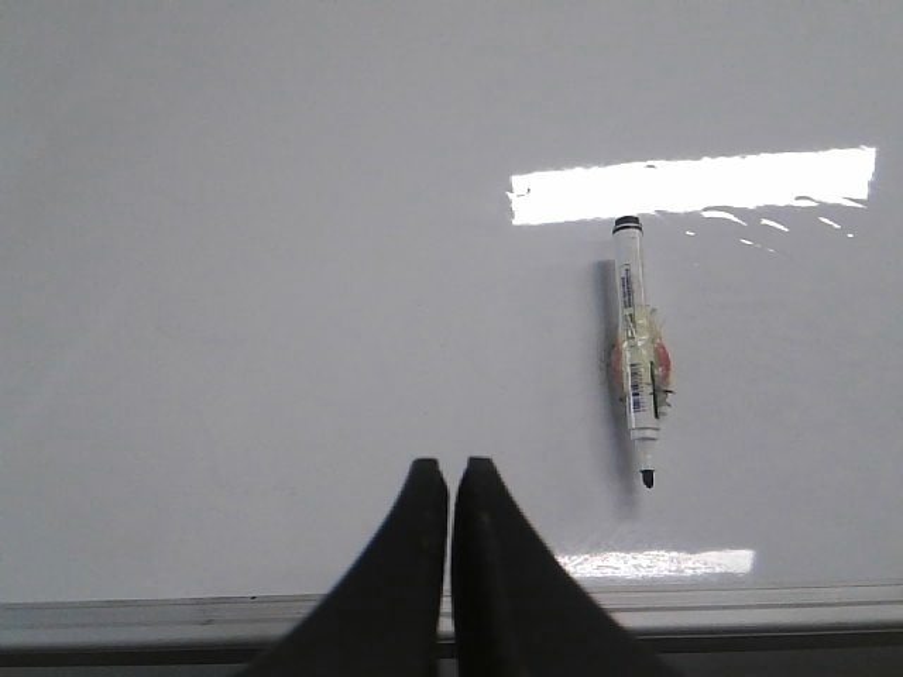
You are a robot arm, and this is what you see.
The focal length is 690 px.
the marker left/right of gripper:
Right
remaining fingertip advance to the marker:
9.0 in
